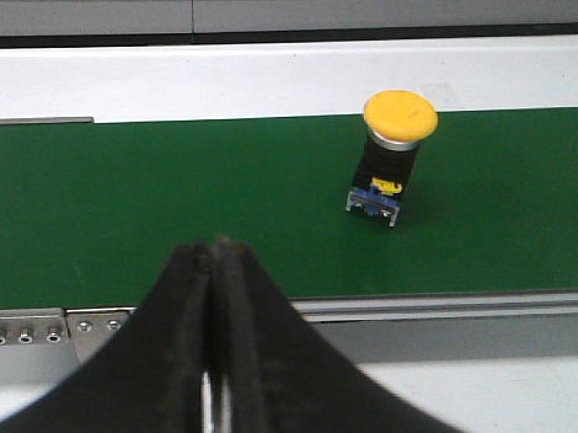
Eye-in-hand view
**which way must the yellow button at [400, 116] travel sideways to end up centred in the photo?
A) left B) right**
A)

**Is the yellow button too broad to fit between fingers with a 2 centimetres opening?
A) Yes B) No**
A)

